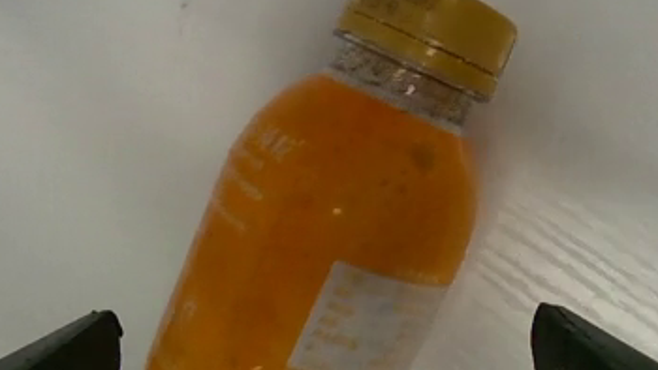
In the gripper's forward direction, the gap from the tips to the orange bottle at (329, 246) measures 16 millimeters.
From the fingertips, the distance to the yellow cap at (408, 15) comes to 68 millimeters.
